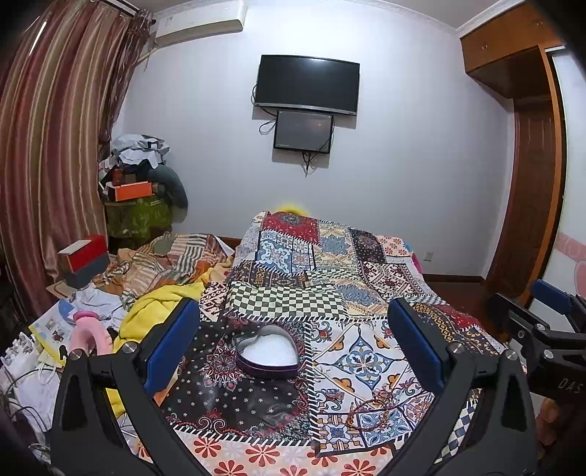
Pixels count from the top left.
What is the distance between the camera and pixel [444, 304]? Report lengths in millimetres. 574 mm
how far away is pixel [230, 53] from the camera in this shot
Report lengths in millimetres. 1296 mm
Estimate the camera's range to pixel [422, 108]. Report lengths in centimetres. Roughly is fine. 136 cm
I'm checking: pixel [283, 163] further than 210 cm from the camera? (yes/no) no
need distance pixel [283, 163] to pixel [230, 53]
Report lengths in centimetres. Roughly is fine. 106 cm
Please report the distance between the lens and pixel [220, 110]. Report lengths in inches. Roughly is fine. 57 in
